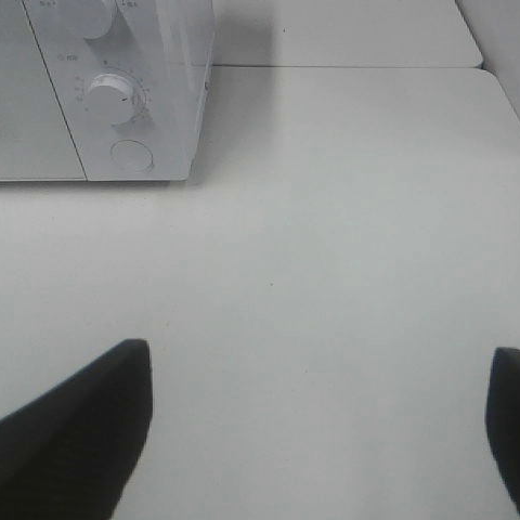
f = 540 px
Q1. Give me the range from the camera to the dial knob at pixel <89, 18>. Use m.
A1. about 0.384 m

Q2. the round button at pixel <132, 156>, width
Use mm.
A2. about 35 mm

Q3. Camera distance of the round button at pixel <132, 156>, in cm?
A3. about 48.8 cm

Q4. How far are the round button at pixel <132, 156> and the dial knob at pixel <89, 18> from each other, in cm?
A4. about 13.2 cm

